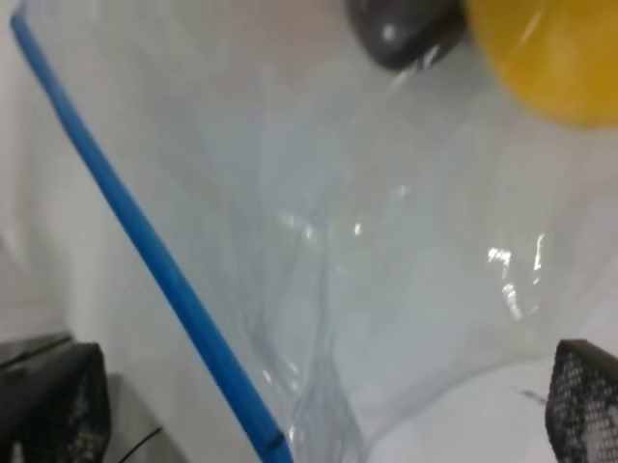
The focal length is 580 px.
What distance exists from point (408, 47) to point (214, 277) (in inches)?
8.26

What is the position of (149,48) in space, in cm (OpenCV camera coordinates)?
(-11.6, -13.7, 43.2)

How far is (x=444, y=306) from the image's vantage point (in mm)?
250

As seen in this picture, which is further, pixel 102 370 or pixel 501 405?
pixel 501 405

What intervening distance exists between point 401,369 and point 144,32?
315 millimetres

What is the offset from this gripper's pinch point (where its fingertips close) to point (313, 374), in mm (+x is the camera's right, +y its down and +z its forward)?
(-1, 46, 199)

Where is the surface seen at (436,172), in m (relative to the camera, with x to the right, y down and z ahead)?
(0.055, -0.026, 0.245)

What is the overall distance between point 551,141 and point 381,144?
7.9 cm

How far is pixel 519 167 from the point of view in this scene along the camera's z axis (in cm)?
21.8

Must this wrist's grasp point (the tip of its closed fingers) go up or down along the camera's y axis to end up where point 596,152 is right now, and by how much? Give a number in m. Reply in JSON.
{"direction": "up", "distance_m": 0.058}

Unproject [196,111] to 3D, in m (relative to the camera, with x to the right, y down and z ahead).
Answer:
(-0.074, -0.083, 0.390)

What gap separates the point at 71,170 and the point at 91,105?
77mm

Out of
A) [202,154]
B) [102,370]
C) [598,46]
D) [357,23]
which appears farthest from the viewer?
[202,154]

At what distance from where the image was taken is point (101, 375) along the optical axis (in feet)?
0.384

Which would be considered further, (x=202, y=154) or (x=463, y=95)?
(x=202, y=154)

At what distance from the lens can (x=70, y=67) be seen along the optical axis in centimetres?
54.8

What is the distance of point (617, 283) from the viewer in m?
0.197

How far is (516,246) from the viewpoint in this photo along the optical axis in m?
0.222

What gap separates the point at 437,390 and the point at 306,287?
9.3 cm

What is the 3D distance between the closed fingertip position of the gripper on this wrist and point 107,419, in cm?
4.6

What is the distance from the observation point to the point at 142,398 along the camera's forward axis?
0.483 m

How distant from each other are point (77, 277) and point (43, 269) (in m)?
0.099

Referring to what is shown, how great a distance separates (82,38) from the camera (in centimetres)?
52.4

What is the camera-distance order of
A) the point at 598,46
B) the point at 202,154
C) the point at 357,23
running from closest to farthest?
the point at 598,46 → the point at 357,23 → the point at 202,154

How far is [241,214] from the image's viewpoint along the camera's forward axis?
14.14 inches

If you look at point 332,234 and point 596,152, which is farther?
point 332,234

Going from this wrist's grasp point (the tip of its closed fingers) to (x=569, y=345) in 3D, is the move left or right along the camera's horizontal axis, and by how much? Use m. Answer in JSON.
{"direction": "right", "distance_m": 0.045}
